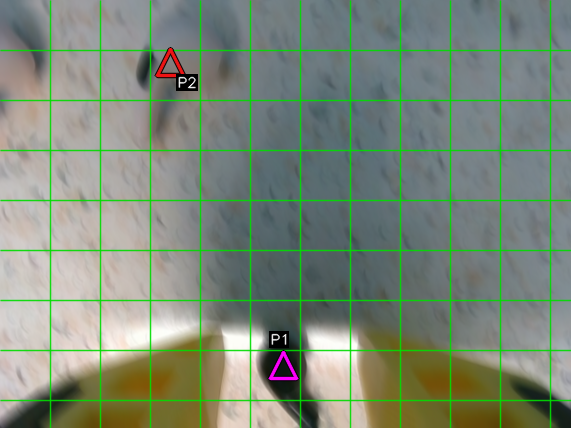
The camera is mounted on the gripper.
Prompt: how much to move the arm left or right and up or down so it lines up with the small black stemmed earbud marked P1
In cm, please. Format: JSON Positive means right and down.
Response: {"right_cm": -0.2, "down_cm": 0.4}

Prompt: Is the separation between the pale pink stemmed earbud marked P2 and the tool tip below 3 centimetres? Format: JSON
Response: {"value": false}

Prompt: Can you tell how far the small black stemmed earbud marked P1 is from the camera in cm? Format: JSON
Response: {"value_cm": 9.2}

